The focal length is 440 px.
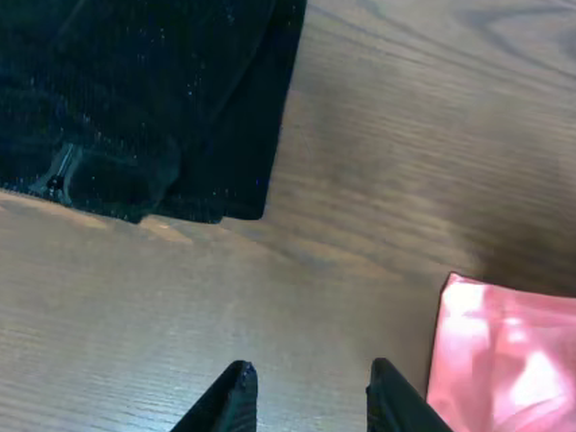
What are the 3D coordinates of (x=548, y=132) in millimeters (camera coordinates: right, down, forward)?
(227, -72, 373)

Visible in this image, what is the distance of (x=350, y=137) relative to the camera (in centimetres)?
35.6

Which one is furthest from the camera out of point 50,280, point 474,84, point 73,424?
point 474,84

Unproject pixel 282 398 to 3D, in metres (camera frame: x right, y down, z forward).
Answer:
(-0.004, 0.128, 0.302)

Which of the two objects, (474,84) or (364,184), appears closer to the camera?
(364,184)

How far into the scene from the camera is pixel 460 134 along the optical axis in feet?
1.200

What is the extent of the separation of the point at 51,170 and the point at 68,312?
9.7cm

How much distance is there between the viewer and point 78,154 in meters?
0.293

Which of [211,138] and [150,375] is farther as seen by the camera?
[211,138]

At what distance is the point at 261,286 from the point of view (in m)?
0.321

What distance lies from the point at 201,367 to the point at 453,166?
25.1cm

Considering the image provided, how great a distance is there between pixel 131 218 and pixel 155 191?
0.113ft

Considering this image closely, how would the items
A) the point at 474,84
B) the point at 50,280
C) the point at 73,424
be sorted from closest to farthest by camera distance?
the point at 73,424 → the point at 50,280 → the point at 474,84

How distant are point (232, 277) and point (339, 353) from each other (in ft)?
0.310

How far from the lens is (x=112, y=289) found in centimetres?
31.2

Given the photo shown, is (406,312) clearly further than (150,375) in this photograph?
Yes

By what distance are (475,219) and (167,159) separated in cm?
24.0

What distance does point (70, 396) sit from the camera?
0.960 ft

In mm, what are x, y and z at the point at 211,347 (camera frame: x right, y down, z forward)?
(-54, 92, 307)

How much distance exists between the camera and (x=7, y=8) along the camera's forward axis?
29.5 cm

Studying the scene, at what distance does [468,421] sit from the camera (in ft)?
0.915

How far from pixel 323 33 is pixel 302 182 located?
0.451ft

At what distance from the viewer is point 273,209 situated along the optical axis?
1.102ft
